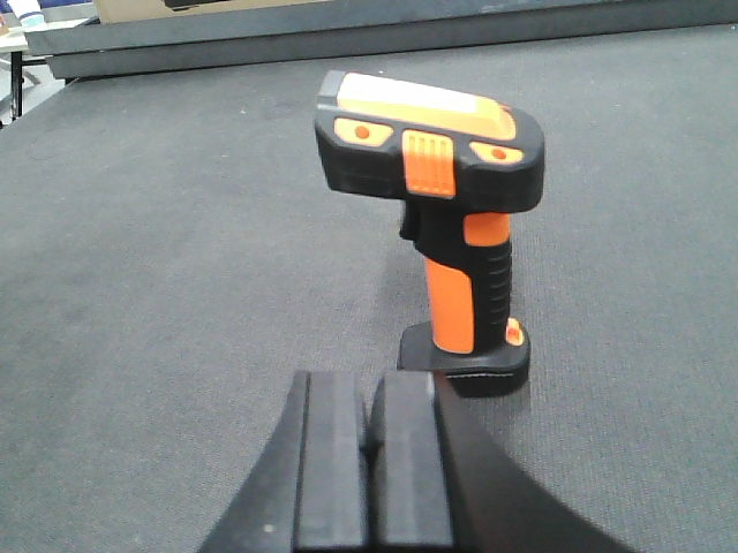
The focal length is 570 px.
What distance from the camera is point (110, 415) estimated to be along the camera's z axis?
0.365 m

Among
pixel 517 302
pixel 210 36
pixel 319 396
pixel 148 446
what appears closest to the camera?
pixel 319 396

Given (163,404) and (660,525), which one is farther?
(163,404)

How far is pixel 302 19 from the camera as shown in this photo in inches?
32.19

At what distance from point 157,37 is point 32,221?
41.4 cm

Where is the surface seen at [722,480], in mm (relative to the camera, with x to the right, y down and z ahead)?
(169, 107, 276)

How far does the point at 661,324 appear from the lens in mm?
358

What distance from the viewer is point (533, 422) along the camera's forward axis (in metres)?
0.317

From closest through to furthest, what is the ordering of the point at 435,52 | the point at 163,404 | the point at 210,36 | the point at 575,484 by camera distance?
the point at 575,484
the point at 163,404
the point at 435,52
the point at 210,36

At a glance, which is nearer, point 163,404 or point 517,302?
point 163,404

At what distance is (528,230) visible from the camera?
45.4 cm

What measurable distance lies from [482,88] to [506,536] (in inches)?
26.37

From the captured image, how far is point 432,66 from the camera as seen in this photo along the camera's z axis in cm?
75.9

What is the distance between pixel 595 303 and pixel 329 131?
23.6cm

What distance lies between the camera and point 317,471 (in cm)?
8.5

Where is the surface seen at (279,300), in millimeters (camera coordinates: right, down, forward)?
(-67, 32, 432)

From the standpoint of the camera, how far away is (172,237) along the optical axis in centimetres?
52.2

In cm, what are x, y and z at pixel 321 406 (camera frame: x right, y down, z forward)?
(-0.8, 2.6, 9.9)

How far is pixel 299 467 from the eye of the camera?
8.6 centimetres

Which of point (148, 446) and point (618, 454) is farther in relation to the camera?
point (148, 446)

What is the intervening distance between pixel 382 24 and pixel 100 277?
526 mm

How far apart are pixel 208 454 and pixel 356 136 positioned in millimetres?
209

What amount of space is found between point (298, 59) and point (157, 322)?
55.3 cm
